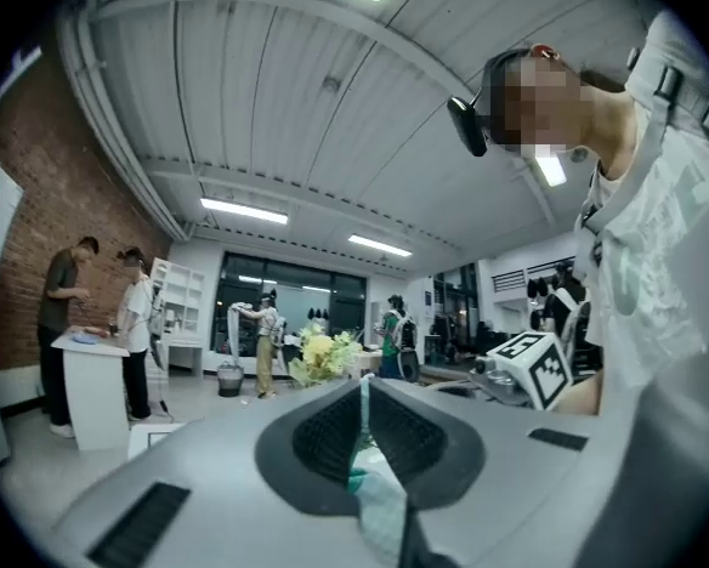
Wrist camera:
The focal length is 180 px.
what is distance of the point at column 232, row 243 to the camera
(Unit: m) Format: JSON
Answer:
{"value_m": 3.407}
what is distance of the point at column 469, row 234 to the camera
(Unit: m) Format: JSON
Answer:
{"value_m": 3.054}
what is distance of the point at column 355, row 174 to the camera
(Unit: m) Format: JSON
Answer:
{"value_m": 2.051}
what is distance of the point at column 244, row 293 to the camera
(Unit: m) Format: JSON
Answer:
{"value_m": 3.686}
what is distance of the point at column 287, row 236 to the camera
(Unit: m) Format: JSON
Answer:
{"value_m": 3.664}
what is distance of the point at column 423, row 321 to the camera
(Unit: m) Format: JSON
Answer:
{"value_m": 5.265}
